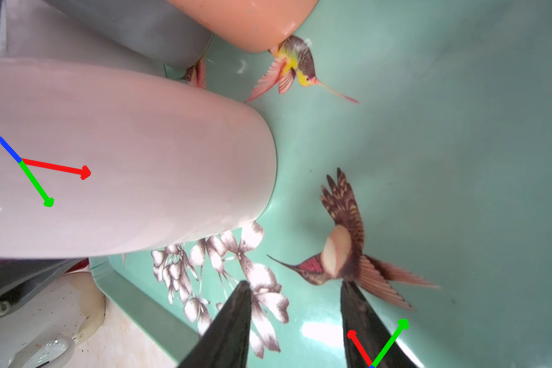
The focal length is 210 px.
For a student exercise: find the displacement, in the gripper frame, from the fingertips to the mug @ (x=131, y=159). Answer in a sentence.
I can touch the mug @ (x=131, y=159) with my fingertips by moving 57 mm left, 59 mm up and 4 mm forward.

